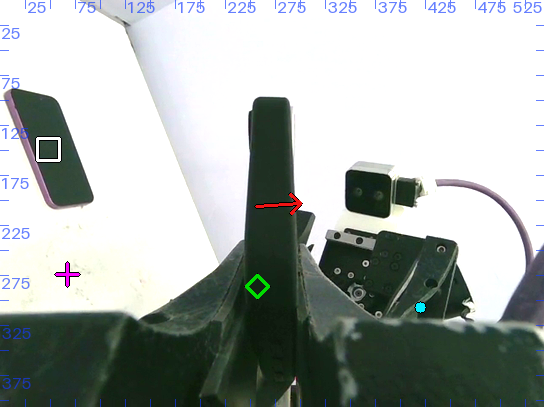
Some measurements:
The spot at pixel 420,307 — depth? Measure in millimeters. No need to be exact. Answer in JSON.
{"value_mm": 234}
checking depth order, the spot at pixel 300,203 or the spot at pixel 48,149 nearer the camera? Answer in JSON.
{"value": "spot at pixel 48,149"}
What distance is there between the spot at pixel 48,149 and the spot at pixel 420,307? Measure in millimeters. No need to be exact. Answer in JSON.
{"value_mm": 442}
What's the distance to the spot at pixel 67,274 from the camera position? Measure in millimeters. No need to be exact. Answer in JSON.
{"value_mm": 419}
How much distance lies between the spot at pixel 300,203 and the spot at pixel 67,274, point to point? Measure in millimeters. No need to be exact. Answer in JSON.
{"value_mm": 477}
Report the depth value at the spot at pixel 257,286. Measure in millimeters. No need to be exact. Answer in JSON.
{"value_mm": 82}
